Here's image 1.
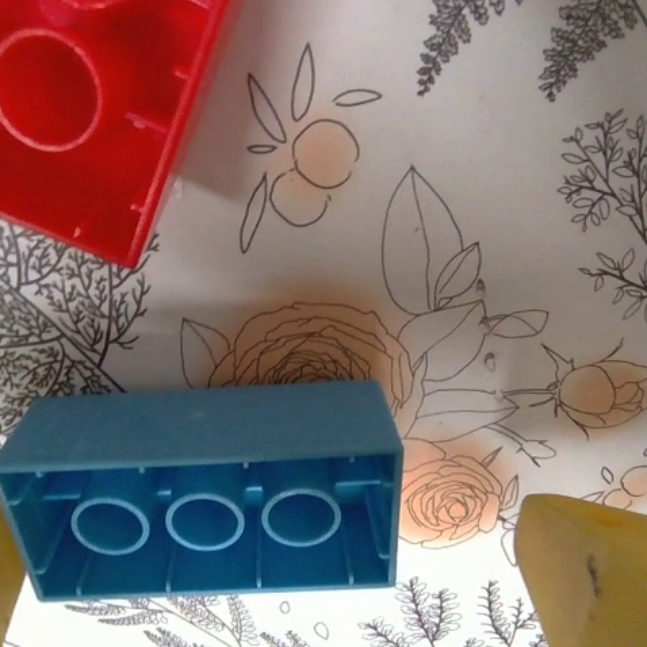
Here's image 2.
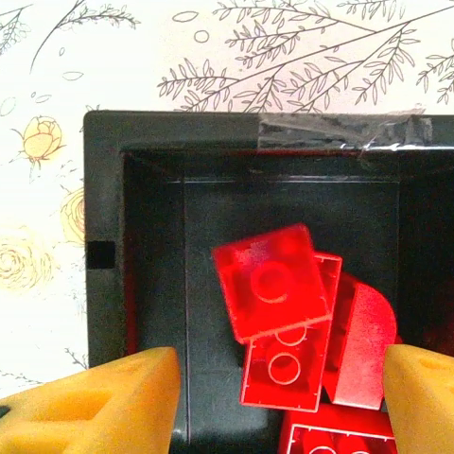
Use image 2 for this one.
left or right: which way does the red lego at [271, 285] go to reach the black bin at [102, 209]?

left

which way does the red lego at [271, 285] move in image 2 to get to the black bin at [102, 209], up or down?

up

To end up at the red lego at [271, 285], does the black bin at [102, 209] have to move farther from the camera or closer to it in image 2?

farther

